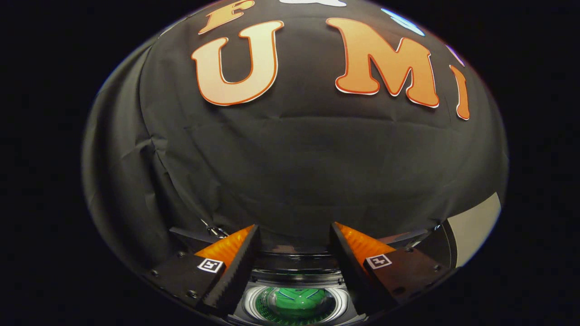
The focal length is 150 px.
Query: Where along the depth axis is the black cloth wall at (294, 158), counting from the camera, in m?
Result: 0.465
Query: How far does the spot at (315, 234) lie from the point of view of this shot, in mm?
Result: 655
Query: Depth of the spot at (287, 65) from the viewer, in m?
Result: 0.304
